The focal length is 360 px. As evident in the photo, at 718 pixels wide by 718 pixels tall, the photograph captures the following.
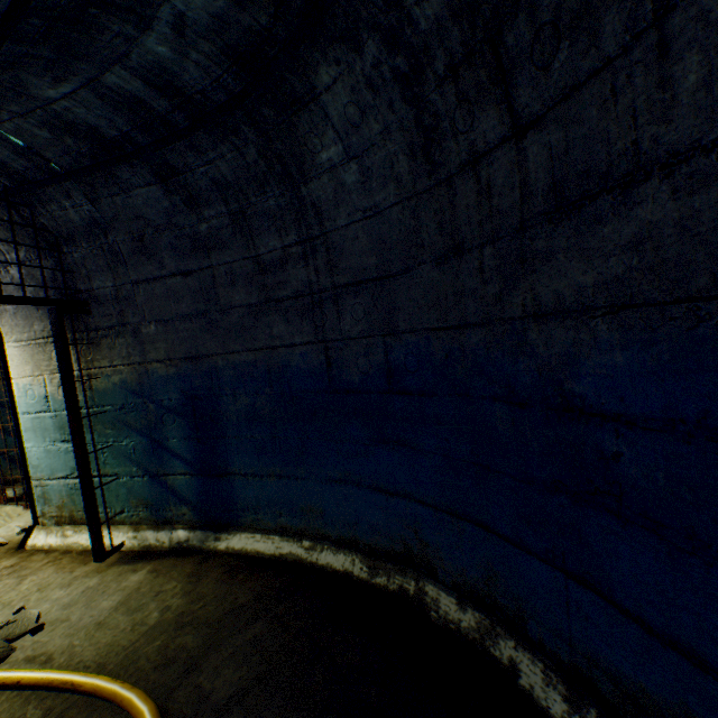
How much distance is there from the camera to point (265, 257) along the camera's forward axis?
2.55m

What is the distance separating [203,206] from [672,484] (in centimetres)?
291

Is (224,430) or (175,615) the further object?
(224,430)

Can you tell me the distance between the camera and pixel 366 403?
2252 millimetres

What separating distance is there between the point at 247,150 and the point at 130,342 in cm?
189

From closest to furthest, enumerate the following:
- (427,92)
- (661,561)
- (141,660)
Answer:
1. (661,561)
2. (427,92)
3. (141,660)

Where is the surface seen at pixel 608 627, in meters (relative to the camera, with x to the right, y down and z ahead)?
(0.87, 0.94, 1.25)

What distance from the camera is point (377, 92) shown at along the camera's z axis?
1.66 m

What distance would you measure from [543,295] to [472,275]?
1.17ft

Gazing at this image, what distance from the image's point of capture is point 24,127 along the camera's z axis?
83.7 inches

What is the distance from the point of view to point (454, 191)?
160cm

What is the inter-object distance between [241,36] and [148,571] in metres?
3.49

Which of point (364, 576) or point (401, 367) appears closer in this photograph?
point (401, 367)

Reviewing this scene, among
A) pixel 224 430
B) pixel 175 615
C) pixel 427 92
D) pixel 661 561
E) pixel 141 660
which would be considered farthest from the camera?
pixel 224 430

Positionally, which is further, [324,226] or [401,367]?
[324,226]

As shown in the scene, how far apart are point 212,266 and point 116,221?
2.74ft

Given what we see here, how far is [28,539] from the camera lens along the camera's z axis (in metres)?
3.43

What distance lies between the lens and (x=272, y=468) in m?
2.77

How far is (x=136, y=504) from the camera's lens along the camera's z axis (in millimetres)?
3191

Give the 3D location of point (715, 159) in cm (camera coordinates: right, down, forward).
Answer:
(80, -45, 81)

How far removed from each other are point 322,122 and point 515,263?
130cm

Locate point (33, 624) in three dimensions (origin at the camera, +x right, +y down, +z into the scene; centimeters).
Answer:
(-205, 167, 226)

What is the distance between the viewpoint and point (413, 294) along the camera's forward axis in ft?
6.21
